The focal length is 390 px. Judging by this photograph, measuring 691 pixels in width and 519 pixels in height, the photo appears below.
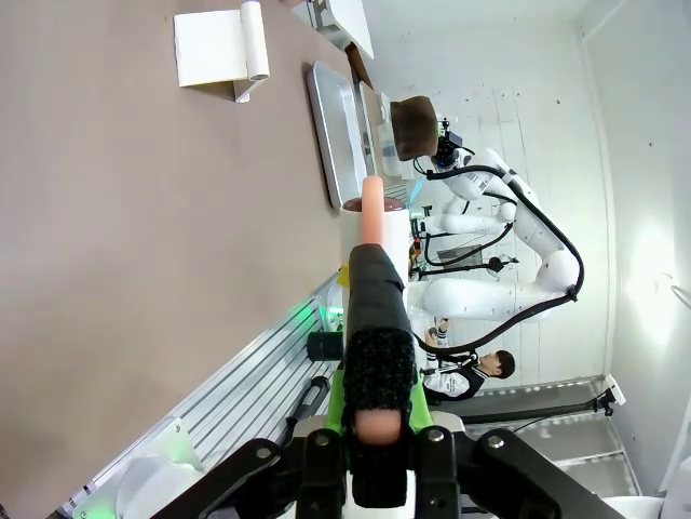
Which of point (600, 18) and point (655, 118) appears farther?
point (600, 18)

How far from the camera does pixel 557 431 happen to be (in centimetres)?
313.1

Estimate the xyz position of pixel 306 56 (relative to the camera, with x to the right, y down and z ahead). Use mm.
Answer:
(-89, -470, 799)

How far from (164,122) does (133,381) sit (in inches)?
10.63

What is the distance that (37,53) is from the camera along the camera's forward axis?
8.52 inches

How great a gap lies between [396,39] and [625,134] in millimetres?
2340

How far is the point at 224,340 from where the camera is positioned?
17.83 inches

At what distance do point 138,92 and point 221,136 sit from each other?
0.153m

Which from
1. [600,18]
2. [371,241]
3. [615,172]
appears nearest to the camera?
[371,241]

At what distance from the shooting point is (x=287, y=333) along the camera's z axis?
90.7cm

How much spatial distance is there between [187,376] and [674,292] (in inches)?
112.88

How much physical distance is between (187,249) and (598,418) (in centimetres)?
407.1

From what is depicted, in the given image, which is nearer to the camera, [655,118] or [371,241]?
[371,241]

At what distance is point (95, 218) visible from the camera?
0.290m

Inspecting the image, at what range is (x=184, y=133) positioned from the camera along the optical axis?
412 mm

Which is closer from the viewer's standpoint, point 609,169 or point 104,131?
point 104,131

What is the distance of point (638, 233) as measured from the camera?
254.2cm

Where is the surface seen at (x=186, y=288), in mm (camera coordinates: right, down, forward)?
(-172, 25, 400)

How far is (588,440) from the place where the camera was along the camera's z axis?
287.3 cm

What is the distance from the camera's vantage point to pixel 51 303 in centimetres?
24.1

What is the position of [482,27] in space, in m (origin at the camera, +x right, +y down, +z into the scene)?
(1.318, -2.287, 3.146)

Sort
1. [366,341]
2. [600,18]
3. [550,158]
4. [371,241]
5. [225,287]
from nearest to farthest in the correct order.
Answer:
[366,341] < [371,241] < [225,287] < [600,18] < [550,158]

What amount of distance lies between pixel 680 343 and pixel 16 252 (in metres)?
3.022
